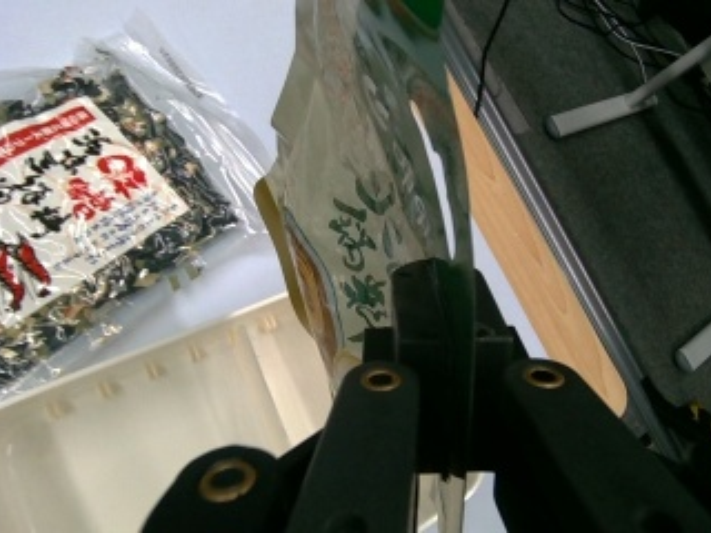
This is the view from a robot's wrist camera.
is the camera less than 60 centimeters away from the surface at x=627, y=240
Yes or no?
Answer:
No
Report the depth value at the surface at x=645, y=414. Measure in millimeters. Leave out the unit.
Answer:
1236
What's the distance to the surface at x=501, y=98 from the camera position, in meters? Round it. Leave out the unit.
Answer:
1.37
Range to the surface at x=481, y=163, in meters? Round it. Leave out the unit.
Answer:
0.45
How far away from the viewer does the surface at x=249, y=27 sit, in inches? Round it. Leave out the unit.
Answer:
15
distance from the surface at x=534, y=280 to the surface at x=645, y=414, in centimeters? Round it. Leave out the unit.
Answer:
108
